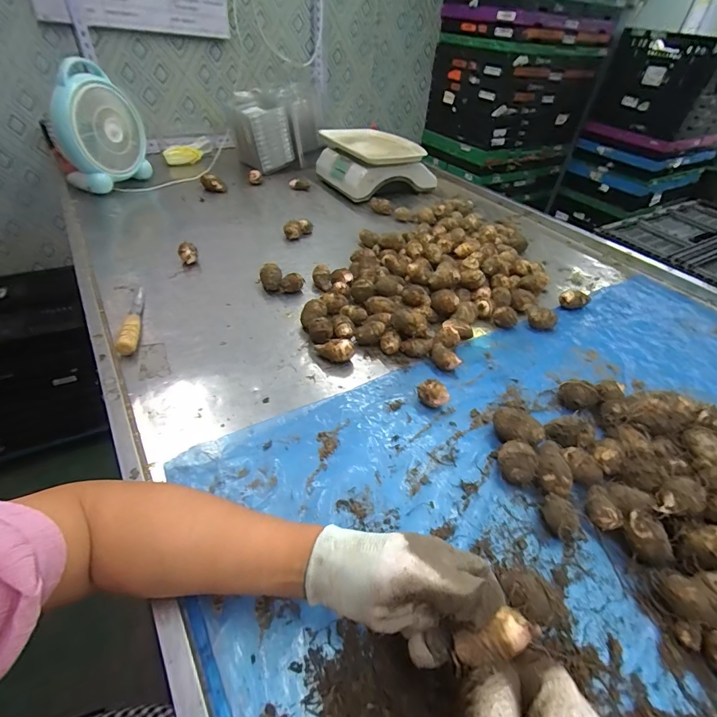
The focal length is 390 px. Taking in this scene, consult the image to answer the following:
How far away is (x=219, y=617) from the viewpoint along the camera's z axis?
13.15 inches

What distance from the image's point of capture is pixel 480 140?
1.56 meters

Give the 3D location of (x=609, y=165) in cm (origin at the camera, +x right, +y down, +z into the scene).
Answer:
(114.7, -88.1, 178.5)

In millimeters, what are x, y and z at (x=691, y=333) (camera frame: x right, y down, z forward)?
(609, -46, 713)

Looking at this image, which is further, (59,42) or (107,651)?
(59,42)

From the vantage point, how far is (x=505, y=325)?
2.213 feet

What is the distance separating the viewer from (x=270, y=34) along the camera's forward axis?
4.149 ft

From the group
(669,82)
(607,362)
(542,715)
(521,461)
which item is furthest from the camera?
(669,82)

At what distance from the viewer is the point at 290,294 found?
71.8cm

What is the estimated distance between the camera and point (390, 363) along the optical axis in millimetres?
602

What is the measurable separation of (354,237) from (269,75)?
0.85 metres

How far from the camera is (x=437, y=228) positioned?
2.983 ft

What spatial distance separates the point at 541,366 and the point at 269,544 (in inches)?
19.28

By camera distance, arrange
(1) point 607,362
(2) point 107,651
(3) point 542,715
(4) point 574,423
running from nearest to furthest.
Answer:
1. (3) point 542,715
2. (4) point 574,423
3. (1) point 607,362
4. (2) point 107,651

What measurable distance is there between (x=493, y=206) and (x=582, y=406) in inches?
28.98

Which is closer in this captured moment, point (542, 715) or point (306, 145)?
point (542, 715)

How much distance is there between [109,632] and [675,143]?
8.384 ft

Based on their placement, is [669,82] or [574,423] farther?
[669,82]

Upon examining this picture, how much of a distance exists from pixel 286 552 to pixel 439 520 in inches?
7.14

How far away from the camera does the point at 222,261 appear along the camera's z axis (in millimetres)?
806

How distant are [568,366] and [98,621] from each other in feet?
3.67

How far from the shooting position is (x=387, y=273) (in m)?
0.76

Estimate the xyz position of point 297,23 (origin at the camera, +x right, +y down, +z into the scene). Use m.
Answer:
(-0.199, -1.089, 1.268)
